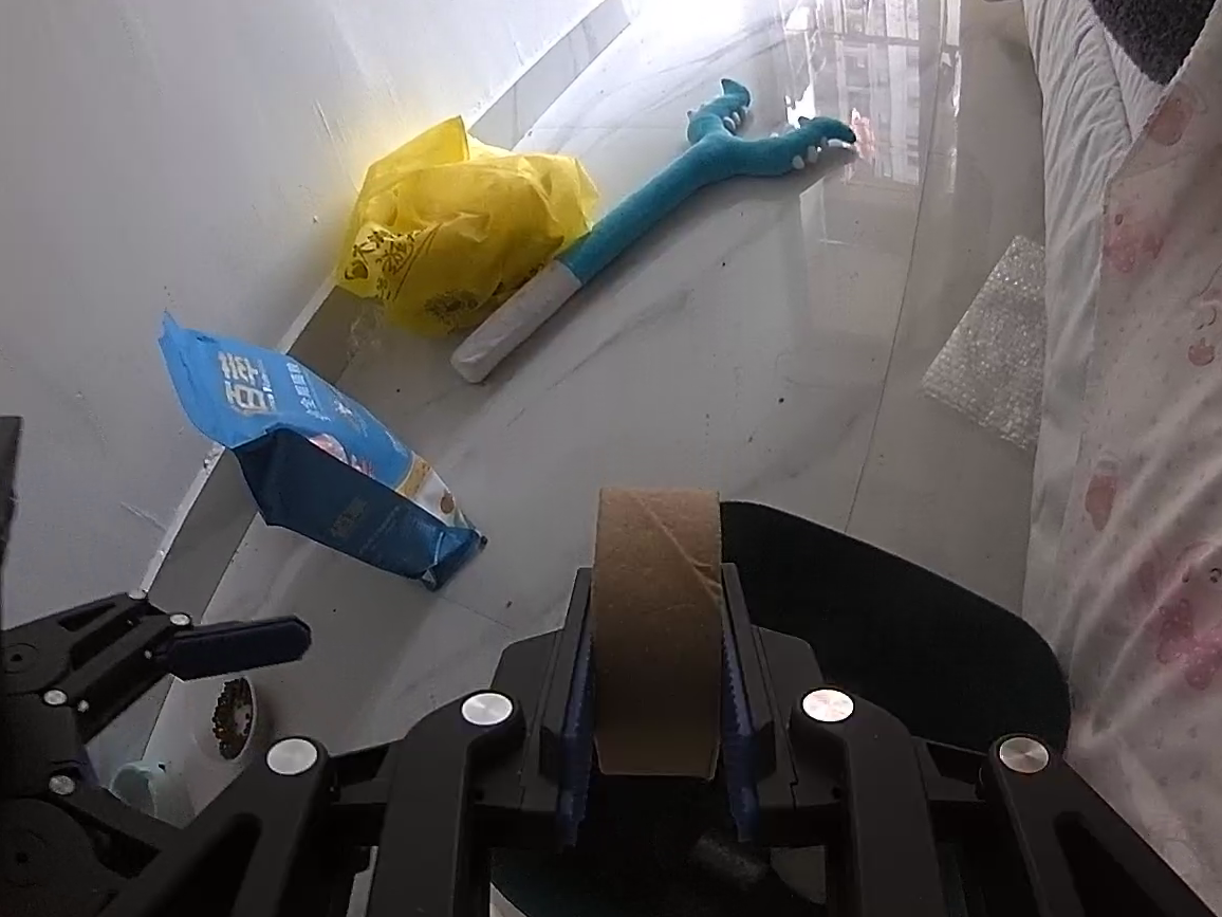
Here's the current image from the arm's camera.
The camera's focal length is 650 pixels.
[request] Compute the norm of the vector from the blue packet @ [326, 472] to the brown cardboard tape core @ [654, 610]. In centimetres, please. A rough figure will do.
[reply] 45
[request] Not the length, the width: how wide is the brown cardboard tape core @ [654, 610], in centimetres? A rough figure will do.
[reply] 2
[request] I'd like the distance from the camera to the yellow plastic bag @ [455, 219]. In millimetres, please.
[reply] 723
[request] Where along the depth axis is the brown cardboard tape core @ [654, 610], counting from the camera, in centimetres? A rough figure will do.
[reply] 10
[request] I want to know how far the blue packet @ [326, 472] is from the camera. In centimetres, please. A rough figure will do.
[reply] 46
